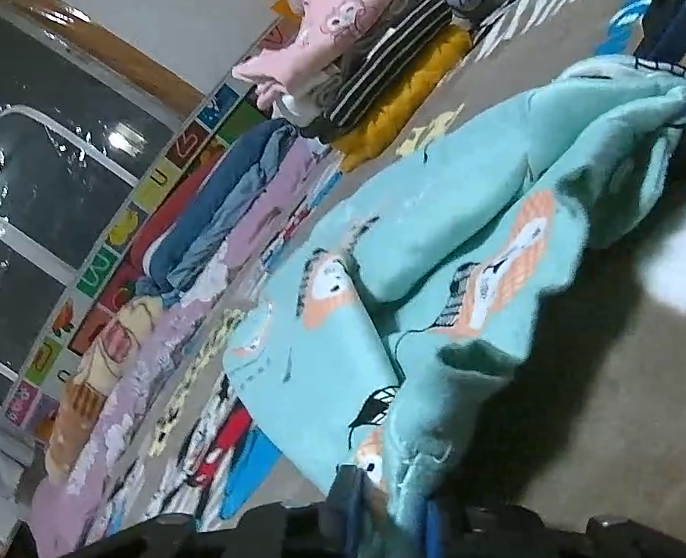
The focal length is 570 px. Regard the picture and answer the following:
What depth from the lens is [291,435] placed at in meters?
0.218

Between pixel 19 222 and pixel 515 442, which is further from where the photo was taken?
pixel 19 222

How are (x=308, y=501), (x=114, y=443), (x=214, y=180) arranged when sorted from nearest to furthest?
(x=308, y=501), (x=114, y=443), (x=214, y=180)

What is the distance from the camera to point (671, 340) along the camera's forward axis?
4.84 inches

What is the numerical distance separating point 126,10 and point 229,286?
1252 millimetres

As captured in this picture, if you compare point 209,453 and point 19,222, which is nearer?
point 209,453

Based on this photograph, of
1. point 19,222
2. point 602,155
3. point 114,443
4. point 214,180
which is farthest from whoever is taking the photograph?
point 19,222

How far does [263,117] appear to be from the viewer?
1927 mm

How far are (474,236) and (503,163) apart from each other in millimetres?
35

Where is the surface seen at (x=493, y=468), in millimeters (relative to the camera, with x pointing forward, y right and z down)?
(149, 42, 53)

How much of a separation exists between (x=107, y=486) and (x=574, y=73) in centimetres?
138.6

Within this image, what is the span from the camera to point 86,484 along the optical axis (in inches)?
50.36

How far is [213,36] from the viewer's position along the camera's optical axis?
1894 mm

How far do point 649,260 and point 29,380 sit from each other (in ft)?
6.311

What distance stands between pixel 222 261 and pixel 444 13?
92.1 centimetres

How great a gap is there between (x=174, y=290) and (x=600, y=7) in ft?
4.051

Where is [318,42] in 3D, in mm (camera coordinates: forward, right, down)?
(569, -29, -253)

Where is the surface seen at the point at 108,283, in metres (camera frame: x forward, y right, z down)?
(1.750, -0.770, 0.000)

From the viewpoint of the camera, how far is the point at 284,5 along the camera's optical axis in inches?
76.05

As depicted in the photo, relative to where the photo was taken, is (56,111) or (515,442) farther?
(56,111)

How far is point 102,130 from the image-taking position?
1816 mm

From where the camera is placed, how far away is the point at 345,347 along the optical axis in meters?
0.217

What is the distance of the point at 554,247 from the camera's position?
0.130m
